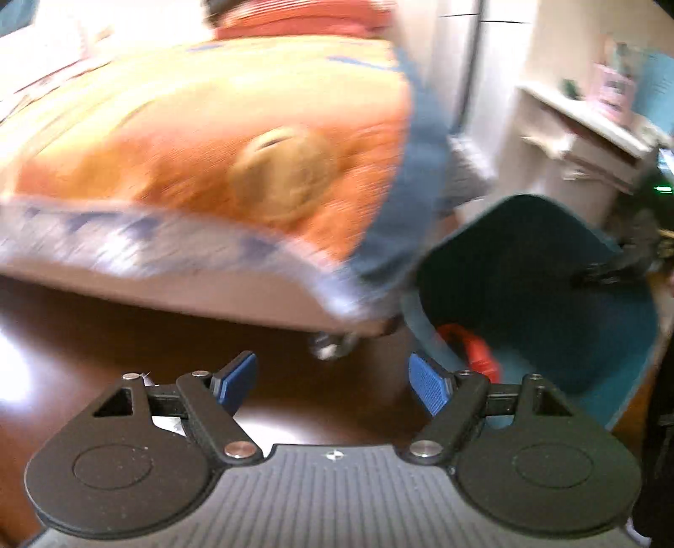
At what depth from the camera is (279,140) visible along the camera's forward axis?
0.611ft

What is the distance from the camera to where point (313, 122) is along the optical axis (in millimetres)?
182

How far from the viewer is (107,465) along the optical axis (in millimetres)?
44

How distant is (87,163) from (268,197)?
0.587 feet

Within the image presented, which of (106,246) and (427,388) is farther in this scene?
(106,246)

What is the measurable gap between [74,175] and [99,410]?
25.9cm

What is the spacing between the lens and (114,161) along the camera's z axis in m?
0.200

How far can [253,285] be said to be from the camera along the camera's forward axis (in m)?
0.291

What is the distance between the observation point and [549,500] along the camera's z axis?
1.41 inches

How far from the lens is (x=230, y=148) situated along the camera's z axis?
0.190 metres

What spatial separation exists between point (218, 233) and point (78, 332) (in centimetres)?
51.3

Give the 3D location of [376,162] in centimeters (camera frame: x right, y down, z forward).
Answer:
(2.8, -7.6, 19.4)

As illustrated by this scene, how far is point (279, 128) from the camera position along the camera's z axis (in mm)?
184

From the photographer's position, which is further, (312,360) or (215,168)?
(312,360)

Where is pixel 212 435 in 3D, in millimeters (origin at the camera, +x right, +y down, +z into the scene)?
(-28, 36, 63)

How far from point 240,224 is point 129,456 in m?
0.192

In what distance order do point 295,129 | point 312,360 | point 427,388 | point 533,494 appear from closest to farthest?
1. point 533,494
2. point 427,388
3. point 295,129
4. point 312,360
